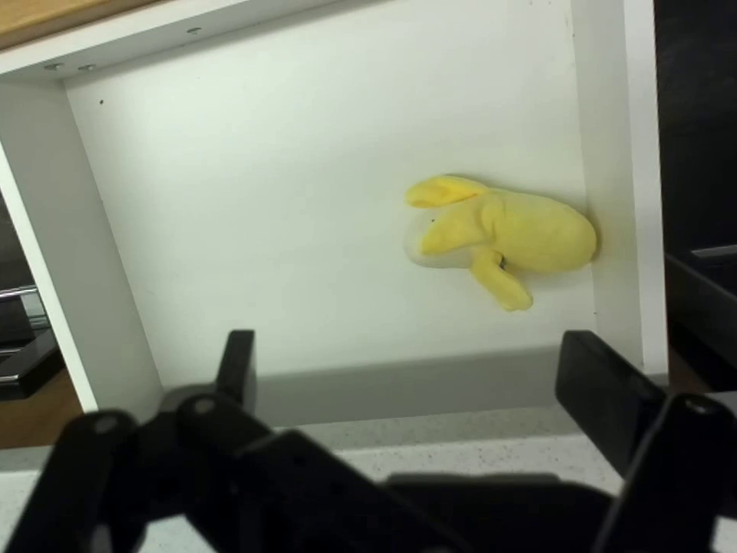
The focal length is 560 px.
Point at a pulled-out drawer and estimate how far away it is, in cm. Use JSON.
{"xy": [262, 192], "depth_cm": 44.1}
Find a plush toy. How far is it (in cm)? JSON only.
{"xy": [538, 232], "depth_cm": 36.5}
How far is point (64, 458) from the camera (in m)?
0.099
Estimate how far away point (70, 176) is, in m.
0.437
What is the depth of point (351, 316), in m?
0.461
